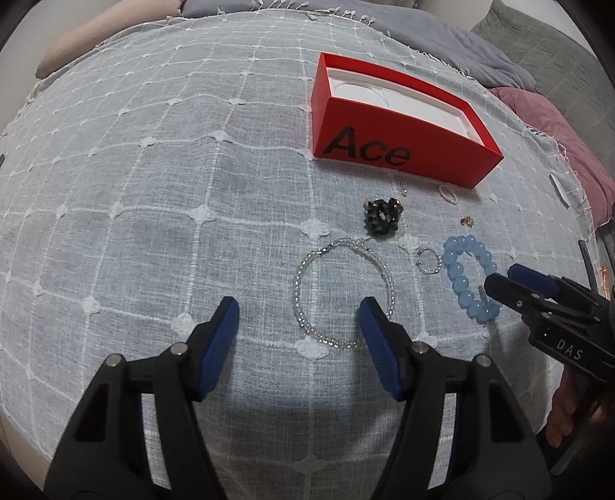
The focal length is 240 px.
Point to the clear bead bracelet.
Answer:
[342, 292]

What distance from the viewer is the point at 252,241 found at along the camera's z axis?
137mm

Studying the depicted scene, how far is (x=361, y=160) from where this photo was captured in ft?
0.59

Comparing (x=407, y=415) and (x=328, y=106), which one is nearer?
(x=407, y=415)

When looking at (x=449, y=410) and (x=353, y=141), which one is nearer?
(x=449, y=410)

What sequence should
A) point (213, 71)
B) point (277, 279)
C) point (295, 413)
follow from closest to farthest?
point (295, 413) → point (277, 279) → point (213, 71)

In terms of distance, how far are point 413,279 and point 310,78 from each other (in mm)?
255

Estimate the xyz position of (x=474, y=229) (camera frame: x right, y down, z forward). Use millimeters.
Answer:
(161, -12, 171)

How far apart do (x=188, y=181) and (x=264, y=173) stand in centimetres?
5.4

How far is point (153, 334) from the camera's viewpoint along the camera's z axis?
10.6 cm

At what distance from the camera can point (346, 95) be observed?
16.9 centimetres

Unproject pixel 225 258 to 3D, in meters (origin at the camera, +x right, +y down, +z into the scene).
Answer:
(-0.041, 0.009, 0.131)

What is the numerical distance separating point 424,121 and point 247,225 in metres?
0.14

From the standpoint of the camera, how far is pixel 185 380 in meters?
0.06

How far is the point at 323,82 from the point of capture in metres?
0.15

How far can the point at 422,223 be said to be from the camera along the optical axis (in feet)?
0.54

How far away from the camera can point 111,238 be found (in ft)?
0.41

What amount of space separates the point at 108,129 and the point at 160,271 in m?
0.19

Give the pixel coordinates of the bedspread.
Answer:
(154, 192)
